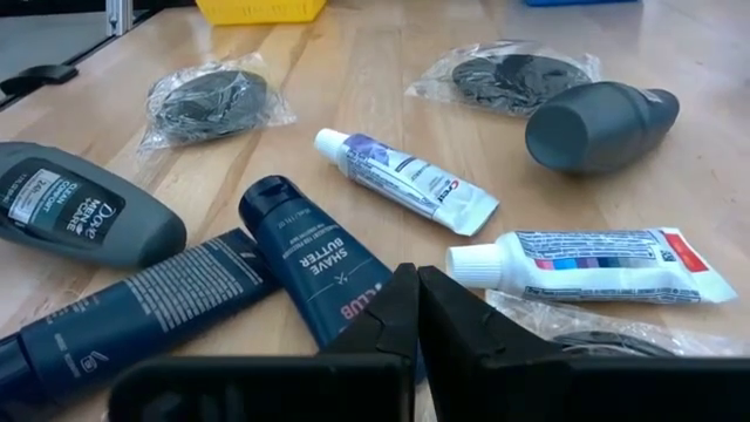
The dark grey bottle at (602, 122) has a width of 4.3 centimetres.
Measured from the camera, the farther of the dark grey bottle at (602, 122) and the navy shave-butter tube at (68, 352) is the dark grey bottle.
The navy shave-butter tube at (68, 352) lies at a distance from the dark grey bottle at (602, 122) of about 22.5 centimetres.
